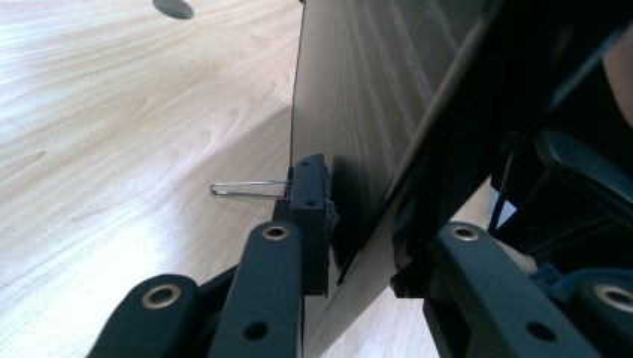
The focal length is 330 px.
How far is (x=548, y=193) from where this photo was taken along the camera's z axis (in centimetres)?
46.3

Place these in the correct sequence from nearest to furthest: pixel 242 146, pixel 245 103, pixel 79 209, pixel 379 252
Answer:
1. pixel 379 252
2. pixel 79 209
3. pixel 242 146
4. pixel 245 103

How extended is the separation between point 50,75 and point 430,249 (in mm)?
348

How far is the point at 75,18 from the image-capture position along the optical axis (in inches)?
12.99

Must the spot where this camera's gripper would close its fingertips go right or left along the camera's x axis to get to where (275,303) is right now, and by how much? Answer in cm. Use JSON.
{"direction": "left", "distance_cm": 1.7}

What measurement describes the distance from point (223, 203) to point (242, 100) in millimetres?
141

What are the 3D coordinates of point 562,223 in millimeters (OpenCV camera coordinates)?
(370, 66, 484)

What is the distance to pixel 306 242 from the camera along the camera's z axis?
3.40 inches

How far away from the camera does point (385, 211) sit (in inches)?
2.53

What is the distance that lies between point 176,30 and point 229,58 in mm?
68

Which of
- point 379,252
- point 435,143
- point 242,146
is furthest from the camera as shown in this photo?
point 242,146

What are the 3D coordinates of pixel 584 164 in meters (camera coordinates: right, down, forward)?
(0.351, -0.019, 0.421)

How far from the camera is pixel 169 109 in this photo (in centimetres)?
31.9

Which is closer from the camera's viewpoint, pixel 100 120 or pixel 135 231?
pixel 135 231

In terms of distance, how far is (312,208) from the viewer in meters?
0.085

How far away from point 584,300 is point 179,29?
450 mm

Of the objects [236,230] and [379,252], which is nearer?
[379,252]

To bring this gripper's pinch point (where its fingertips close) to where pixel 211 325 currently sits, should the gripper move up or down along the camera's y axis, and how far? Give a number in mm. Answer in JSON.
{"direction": "down", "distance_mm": 27}

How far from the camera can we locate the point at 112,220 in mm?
238

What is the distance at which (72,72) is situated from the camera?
11.56 inches

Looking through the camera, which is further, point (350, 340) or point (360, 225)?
point (350, 340)

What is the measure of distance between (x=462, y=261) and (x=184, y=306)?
55mm

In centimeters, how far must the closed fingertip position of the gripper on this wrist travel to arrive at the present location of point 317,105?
9.3

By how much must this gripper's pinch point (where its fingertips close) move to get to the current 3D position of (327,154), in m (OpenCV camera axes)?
(-0.005, -0.013, 0.031)

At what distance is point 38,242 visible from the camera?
210 mm

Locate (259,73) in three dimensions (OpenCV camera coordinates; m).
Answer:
(-0.074, -0.136, 0.416)

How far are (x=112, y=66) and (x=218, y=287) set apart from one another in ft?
1.097
